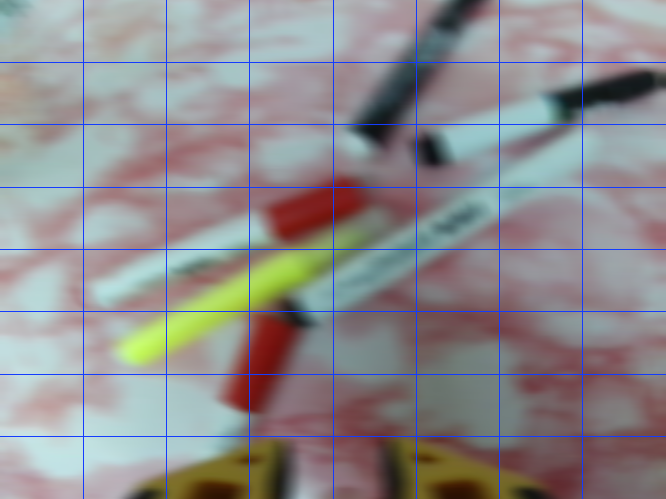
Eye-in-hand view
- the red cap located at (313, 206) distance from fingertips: 0.097 m
